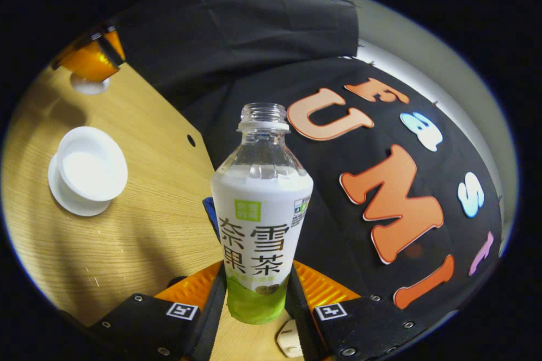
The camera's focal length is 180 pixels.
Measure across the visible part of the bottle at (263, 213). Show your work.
Actual size ≈ 4.8 cm
Edge pixels: (214, 202), (301, 223)
Apparent size = √((301 − 214)² + (223 − 202)²) = 89 px
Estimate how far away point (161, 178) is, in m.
0.354
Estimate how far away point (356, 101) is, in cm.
64.2
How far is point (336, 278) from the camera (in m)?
0.416
